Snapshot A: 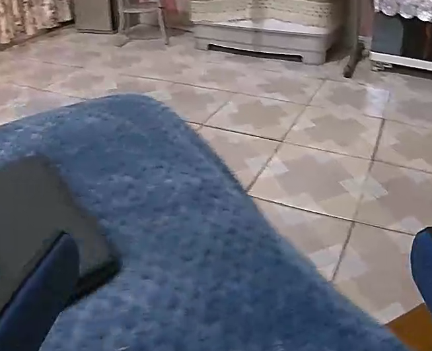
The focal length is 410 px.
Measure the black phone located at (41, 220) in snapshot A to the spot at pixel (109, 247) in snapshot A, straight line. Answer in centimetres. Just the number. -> 6.1
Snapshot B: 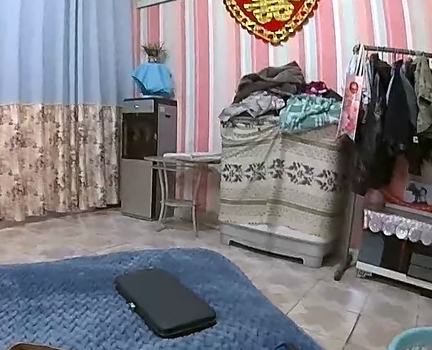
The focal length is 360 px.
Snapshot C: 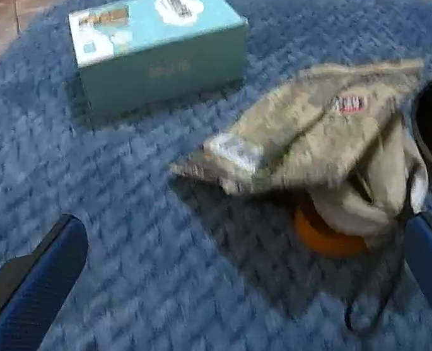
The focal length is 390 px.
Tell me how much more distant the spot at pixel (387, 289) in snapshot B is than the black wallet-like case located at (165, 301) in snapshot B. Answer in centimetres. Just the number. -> 144.6
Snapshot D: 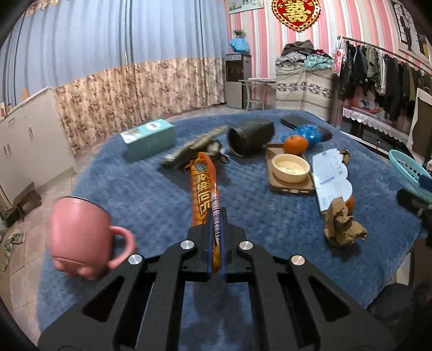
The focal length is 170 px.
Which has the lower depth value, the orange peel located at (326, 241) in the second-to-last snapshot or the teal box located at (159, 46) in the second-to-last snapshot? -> orange peel
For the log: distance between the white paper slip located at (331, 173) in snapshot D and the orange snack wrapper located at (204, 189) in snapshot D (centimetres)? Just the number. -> 18.5
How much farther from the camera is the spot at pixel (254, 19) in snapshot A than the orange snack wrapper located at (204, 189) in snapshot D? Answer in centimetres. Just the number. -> 176.9
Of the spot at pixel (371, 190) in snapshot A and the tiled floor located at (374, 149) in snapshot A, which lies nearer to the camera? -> spot at pixel (371, 190) in snapshot A
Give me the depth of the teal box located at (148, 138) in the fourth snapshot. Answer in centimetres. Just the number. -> 31.7
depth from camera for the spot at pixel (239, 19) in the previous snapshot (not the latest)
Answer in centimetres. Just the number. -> 23.6
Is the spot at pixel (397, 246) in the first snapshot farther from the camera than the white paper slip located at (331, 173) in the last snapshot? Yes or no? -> Yes.
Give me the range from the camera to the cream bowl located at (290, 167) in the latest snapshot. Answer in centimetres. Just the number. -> 25.2
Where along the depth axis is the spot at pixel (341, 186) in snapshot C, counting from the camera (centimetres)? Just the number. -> 14.9
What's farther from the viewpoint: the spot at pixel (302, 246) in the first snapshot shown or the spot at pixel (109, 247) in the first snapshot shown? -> spot at pixel (302, 246) in the first snapshot shown
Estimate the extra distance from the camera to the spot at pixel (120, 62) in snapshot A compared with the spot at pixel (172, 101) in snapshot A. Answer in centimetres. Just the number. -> 43.2
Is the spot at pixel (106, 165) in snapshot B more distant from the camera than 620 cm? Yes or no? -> No.
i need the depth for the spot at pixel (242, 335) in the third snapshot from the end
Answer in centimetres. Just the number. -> 38.4
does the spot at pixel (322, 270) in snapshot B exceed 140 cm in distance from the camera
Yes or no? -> Yes.
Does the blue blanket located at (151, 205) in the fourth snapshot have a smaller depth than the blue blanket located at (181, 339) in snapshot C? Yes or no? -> No.
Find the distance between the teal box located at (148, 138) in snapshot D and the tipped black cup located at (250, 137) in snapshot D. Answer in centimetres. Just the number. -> 19.9
